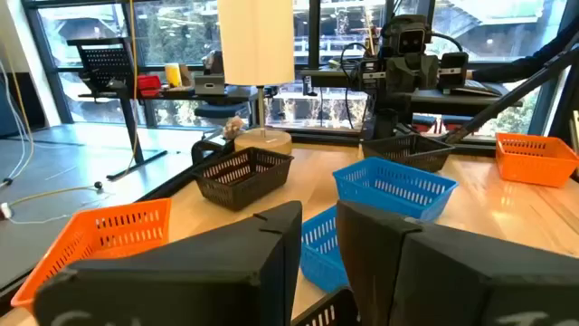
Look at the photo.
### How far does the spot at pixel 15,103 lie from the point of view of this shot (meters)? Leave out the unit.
3.48

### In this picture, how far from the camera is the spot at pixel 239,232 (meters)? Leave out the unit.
0.07

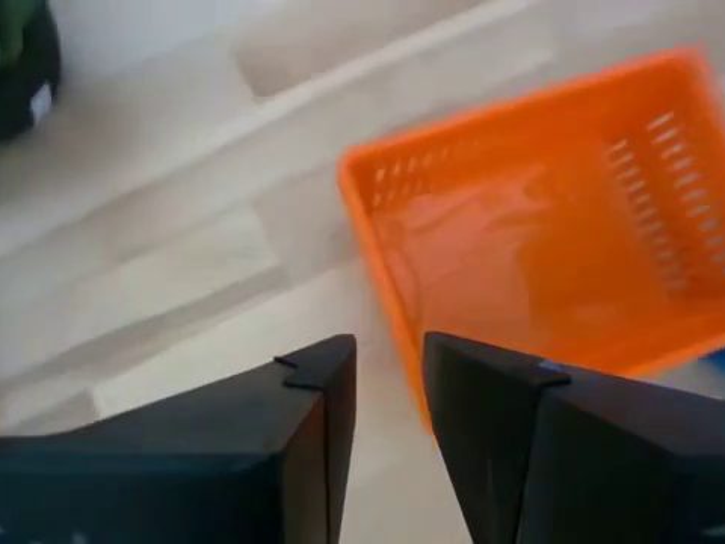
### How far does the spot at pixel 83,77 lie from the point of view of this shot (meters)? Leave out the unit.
0.24

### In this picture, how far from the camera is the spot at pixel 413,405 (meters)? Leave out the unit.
0.23

